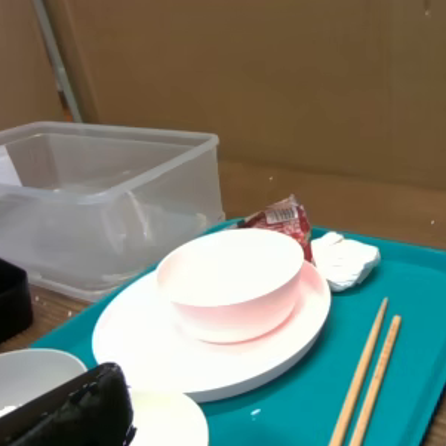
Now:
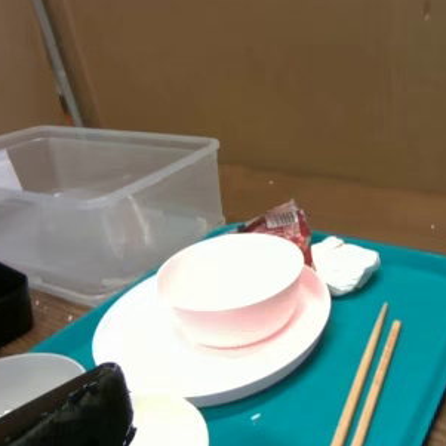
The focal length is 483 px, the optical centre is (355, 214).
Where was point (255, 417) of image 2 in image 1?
[255, 412]
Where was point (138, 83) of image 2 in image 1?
[137, 79]
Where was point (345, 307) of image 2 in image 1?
[345, 302]
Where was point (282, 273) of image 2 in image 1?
[281, 268]
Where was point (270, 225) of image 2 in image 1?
[270, 221]
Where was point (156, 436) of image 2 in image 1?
[156, 433]
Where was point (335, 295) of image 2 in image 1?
[335, 291]
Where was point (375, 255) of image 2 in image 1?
[375, 251]
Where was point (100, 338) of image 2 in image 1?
[99, 334]
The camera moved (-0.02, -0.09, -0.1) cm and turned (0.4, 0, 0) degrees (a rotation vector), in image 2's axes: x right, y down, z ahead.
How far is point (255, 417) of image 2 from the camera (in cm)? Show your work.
Same point in image 1: (255, 412)
Lens distortion: small
Corrected for the turn = (255, 412) rotated by (-0.4, 0, 0) degrees = (255, 416)
Disparity in y = 416 - 417 = -1 px, too small to triangulate
Depth ≈ 31.9 cm
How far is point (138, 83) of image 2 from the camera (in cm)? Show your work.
Same point in image 1: (137, 79)
Lens distortion: small
Corrected for the turn = (137, 79) rotated by (-0.4, 0, 0) degrees = (137, 83)
Disparity in x = 137 - 138 = -1 px, too small to triangulate
Depth ≈ 84.7 cm
